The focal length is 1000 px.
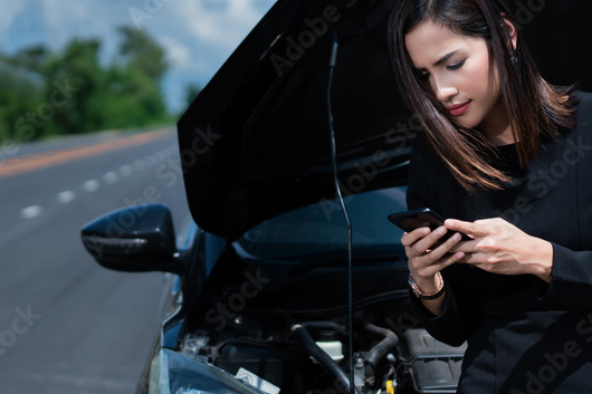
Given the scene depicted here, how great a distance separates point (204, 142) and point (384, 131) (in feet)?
2.06

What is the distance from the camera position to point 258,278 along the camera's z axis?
3.30 meters

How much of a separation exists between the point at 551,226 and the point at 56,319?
6211 mm

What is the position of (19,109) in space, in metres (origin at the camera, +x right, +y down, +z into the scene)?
(-18.28, -5.76, 65.68)

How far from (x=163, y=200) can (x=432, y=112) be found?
1467 centimetres

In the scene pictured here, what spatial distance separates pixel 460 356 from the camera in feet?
9.38

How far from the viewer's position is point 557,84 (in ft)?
9.91

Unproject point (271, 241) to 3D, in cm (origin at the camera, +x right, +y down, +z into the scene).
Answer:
(-8, 16, 349)

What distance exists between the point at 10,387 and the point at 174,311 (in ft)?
9.91

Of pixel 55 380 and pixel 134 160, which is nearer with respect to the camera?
pixel 55 380

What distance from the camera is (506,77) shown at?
1958mm

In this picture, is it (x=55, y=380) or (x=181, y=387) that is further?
(x=55, y=380)

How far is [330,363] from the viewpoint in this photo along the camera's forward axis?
276 cm

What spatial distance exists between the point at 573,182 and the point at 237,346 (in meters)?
1.31

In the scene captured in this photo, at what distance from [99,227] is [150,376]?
82cm

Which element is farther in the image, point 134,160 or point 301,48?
point 134,160

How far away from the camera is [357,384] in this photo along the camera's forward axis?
2.95 metres

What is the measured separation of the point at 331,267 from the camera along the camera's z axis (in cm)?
333

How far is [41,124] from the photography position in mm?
69520

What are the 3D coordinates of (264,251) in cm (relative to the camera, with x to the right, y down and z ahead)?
(-11, 19, 346)

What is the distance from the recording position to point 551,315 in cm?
193

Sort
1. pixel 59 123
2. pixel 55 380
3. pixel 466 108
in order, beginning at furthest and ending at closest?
pixel 59 123
pixel 55 380
pixel 466 108

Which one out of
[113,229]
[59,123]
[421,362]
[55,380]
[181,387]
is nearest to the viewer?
[181,387]
